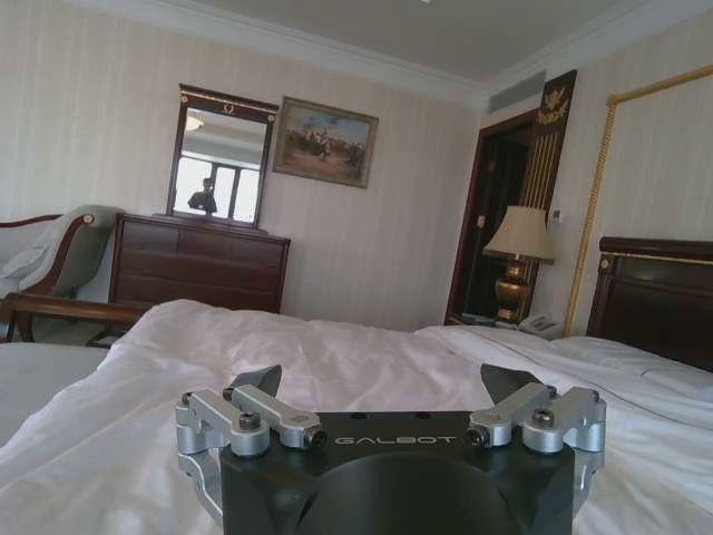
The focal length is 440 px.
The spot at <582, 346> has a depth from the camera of 6.3 feet.
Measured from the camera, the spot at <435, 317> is 13.2 feet away.
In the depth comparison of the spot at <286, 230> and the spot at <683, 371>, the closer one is the spot at <683, 371>.
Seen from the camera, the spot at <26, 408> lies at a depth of 3.4 feet.
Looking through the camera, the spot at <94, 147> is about 10.5 feet away.
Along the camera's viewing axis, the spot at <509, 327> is 8.3 feet out.
